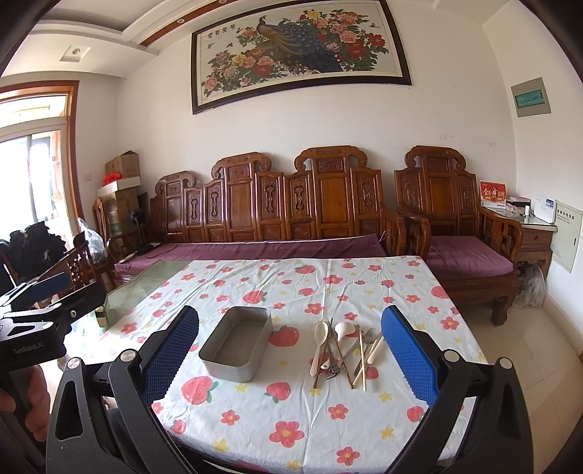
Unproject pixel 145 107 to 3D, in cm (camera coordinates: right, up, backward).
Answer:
(-154.0, 147.4, -167.2)

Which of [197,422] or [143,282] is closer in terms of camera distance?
[197,422]

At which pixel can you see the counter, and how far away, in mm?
[364,284], 716 mm

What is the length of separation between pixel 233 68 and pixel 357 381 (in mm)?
2109

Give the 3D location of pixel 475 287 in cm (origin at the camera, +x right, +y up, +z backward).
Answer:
(94.7, -20.9, -84.4)

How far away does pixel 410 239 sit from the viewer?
115.2cm

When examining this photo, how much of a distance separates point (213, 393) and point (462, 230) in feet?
5.692

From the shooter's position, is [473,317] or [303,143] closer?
[473,317]

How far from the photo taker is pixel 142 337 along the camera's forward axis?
0.527 m

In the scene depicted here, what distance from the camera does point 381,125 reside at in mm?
1350

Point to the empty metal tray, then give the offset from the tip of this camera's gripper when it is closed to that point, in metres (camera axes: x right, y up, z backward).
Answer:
[237, 343], offset (-0.133, -0.207, -0.386)

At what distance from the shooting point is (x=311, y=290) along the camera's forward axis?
2.395 feet

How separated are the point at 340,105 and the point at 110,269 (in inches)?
91.04

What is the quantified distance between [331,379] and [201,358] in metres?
0.270

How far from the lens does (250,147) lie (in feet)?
5.314

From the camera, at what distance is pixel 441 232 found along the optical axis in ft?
4.378

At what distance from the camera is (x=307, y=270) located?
86.9 centimetres

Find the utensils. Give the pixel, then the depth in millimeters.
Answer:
(345, 329), 498 millimeters

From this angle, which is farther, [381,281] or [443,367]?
[381,281]

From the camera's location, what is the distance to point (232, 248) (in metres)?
1.557
